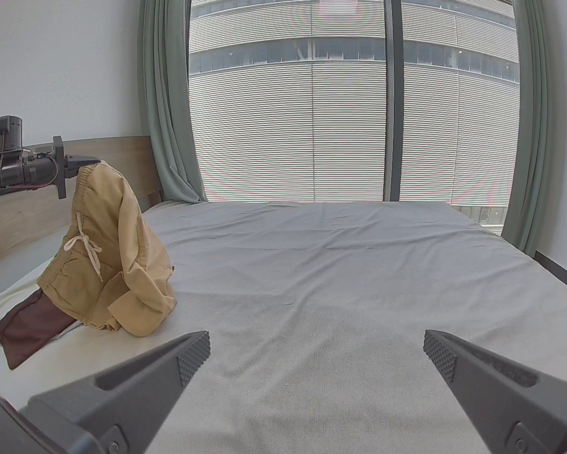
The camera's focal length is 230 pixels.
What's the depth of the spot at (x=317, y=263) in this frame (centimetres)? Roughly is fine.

70 cm.

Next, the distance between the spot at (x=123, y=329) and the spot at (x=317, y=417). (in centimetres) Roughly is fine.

About 46 cm, straight-line.

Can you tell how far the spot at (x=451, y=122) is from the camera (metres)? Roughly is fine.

The spot at (x=451, y=122) sits about 1.14 m away.

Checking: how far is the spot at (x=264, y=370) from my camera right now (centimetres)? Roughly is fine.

The depth is 37 cm.

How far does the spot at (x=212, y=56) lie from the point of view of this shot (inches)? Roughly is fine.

Approximately 52 in.

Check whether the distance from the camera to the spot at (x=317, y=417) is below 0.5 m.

Yep

